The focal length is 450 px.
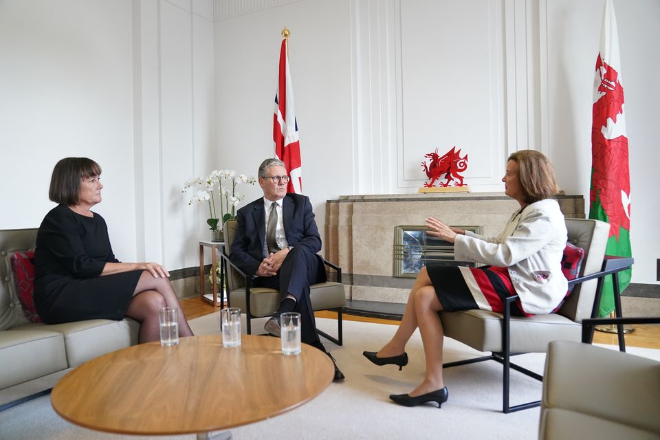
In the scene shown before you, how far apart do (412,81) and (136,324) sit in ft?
10.8

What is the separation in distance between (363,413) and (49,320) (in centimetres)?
157

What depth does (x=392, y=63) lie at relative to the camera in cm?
439

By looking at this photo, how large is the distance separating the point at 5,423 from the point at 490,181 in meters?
3.77

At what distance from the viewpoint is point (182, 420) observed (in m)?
1.12

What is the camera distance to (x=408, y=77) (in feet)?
14.2

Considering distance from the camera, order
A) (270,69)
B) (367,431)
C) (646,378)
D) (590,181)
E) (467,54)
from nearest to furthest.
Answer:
(646,378)
(367,431)
(590,181)
(467,54)
(270,69)

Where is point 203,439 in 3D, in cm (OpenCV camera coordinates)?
(-39, 68, 139)

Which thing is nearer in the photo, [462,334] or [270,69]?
[462,334]

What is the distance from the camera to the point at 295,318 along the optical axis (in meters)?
1.63

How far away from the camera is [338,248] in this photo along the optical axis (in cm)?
444

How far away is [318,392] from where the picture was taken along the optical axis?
1.29 metres

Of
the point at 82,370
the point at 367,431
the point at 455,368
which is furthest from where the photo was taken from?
the point at 455,368

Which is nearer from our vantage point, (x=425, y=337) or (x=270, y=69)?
(x=425, y=337)

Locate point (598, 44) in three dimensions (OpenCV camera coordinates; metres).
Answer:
(2.17, -1.42, 3.61)

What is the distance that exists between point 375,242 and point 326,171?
0.96 metres

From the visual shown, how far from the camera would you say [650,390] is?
45.2 inches

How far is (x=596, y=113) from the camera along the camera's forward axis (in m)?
3.40

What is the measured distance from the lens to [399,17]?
4.36m

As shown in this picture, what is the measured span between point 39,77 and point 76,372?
3.04 metres

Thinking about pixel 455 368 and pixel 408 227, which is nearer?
pixel 455 368

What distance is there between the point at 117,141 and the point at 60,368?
277cm

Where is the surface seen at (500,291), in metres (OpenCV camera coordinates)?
(0.80, 0.33, 2.09)
